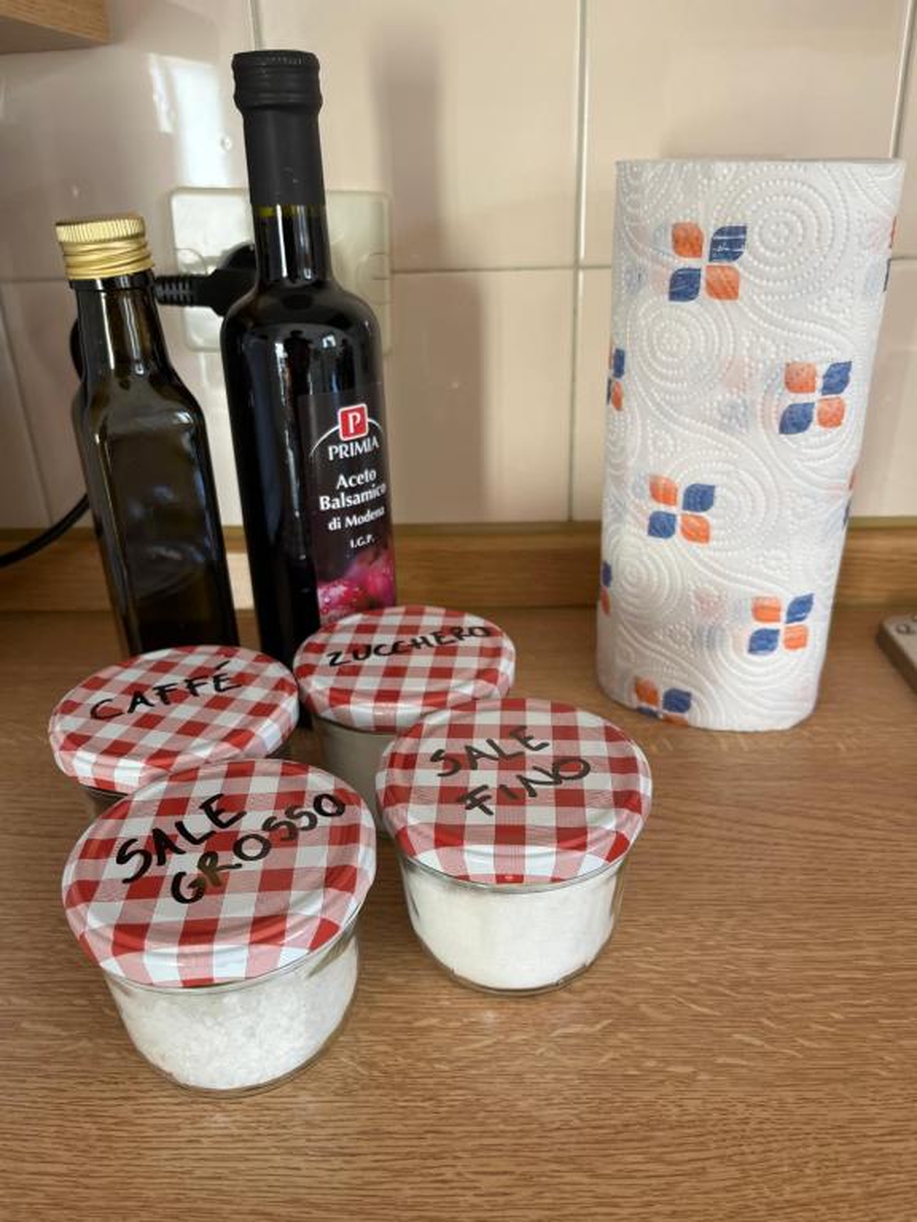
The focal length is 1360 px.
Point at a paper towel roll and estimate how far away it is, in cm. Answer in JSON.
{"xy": [733, 428], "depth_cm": 53.2}
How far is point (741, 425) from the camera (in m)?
0.531
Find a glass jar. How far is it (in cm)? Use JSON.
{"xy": [228, 917], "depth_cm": 40.8}
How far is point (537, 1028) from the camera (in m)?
0.446
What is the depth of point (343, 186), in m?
0.627
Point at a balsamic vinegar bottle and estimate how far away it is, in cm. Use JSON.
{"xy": [303, 381], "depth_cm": 52.5}
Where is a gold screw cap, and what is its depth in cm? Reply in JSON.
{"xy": [104, 245], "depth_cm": 50.1}
